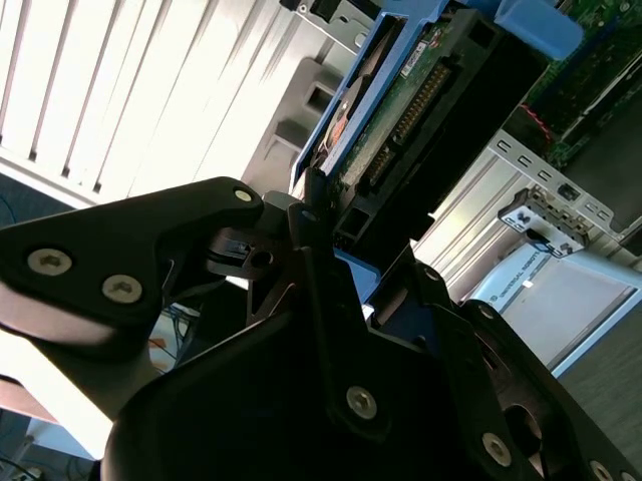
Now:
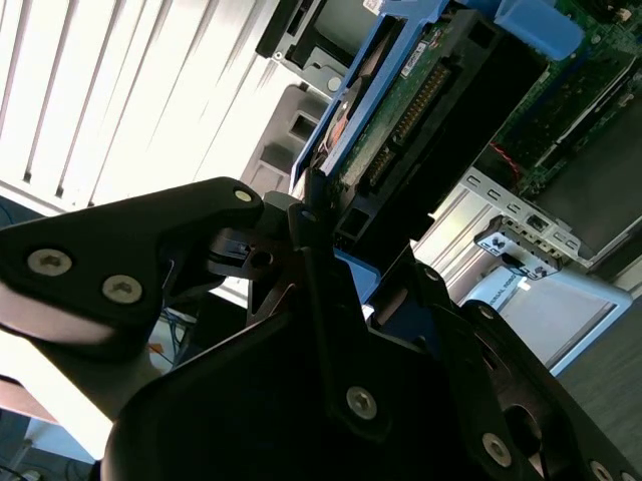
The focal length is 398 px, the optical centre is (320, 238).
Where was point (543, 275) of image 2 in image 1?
[568, 252]
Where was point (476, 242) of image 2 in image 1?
[500, 217]
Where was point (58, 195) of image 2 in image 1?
[64, 175]
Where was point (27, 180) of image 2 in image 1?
[32, 159]
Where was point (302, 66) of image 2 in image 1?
[328, 19]
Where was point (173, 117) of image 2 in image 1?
[183, 92]
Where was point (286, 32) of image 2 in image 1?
out of view
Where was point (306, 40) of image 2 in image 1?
out of view
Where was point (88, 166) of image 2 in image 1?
[96, 144]
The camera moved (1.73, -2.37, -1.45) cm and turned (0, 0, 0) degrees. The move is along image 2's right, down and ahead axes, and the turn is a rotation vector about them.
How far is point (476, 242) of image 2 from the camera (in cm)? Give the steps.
In image 1: (500, 217)
Lens distortion: small
With the camera's turn undone = (500, 217) rotated by (0, 0, 0) degrees = (500, 217)
Parallax in y = 217 − 242 = -25 px
Pixels from centre = 217 − 238 = -21 px
Depth = (focal length × move down − pixels from centre × move ahead) ÷ parallax = (398 × (-2.37) − (-21) × (-1.45)) ÷ (-25) = (-943.26 − 30.45) ÷ (-25) = -973.71 ÷ (-25) = 38.9 cm
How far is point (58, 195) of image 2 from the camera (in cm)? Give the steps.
In image 1: (64, 175)
Lens distortion: small
With the camera's turn undone = (64, 175) rotated by (0, 0, 0) degrees = (64, 175)
Parallax in y = 175 − 195 = -20 px
Pixels from centre = 175 − 238 = -63 px
Depth = (focal length × move down − pixels from centre × move ahead) ÷ parallax = (398 × (-2.37) − (-63) × (-1.45)) ÷ (-20) = (-943.26 − 91.35) ÷ (-20) = -1034.61 ÷ (-20) = 51.7 cm
